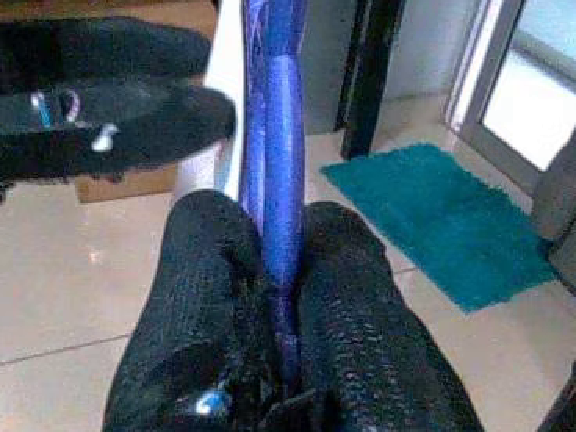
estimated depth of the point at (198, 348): 6.3 cm
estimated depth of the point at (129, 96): 15.1 cm
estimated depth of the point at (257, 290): 7.3 cm
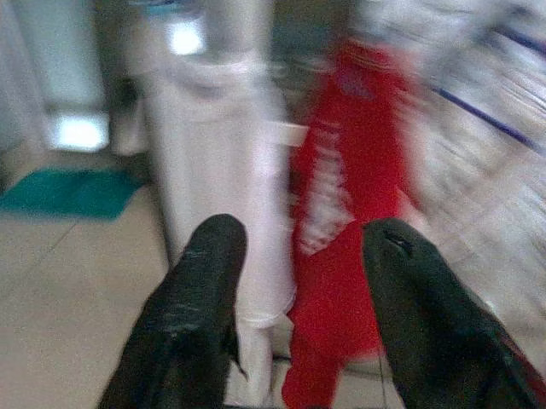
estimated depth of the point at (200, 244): 8.0 cm
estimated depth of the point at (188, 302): 6.4 cm
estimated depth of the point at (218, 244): 7.9 cm
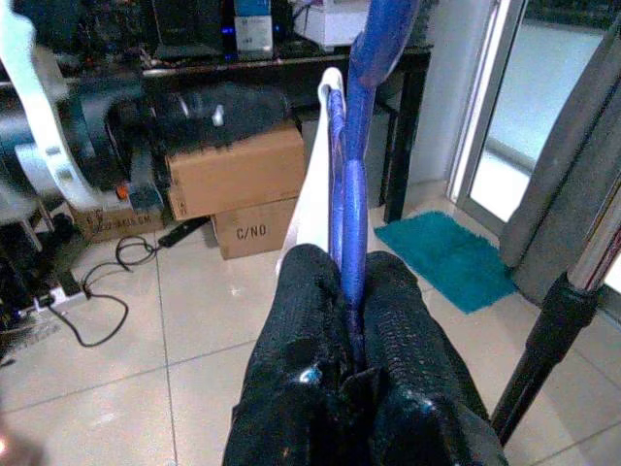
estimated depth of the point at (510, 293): 118.1 cm
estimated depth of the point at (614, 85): 87.0 cm
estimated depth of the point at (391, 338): 6.5 cm
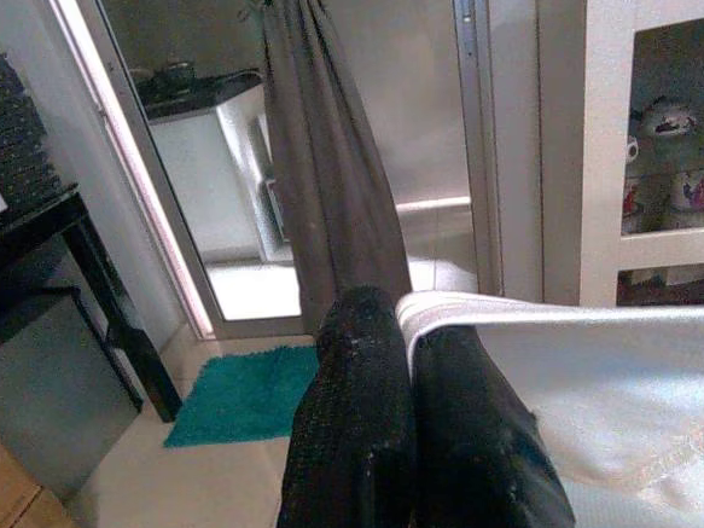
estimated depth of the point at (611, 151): 74.0 cm
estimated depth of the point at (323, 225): 110.1 cm
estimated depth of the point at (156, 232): 139.5 cm
